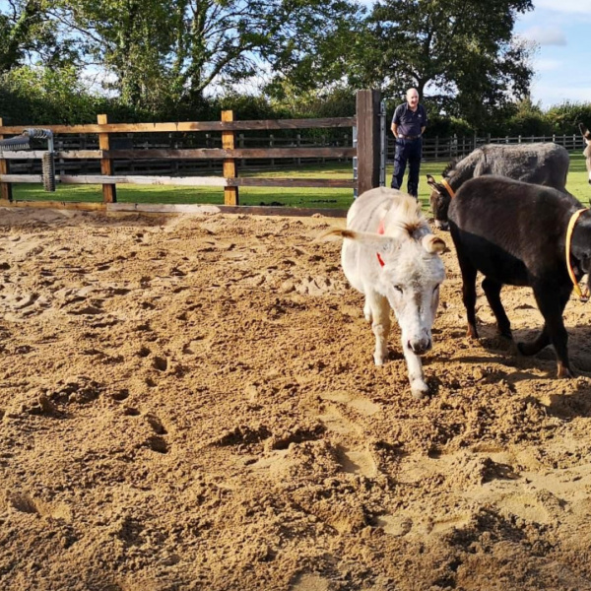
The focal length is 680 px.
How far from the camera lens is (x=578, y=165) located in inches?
1161

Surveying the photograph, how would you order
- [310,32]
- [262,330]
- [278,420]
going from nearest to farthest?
[278,420]
[262,330]
[310,32]

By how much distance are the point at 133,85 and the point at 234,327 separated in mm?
26252

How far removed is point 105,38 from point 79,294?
27.1 m

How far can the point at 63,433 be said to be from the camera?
4.00m

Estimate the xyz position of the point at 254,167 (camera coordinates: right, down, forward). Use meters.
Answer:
(-1.74, -5.43, 29.08)

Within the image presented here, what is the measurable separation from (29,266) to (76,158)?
5.85 metres

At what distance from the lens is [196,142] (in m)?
28.3

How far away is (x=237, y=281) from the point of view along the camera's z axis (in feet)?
25.1

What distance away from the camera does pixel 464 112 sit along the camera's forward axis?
47.2 metres

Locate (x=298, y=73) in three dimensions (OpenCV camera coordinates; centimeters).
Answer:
(17, -1066, 3278)

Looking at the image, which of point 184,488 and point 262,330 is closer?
point 184,488

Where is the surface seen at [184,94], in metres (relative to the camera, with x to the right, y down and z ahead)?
(-5.00, -9.10, 30.83)

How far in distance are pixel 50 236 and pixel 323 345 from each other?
20.0 feet

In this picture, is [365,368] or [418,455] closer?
[418,455]

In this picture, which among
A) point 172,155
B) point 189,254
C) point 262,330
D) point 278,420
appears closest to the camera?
point 278,420

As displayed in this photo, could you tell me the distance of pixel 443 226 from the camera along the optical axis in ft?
28.0

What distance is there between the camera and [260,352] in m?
5.43

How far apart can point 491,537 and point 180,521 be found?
1376 millimetres

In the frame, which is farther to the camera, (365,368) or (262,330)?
(262,330)

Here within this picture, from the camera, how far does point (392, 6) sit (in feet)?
156

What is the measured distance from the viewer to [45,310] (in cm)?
664

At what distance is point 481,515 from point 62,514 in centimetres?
192
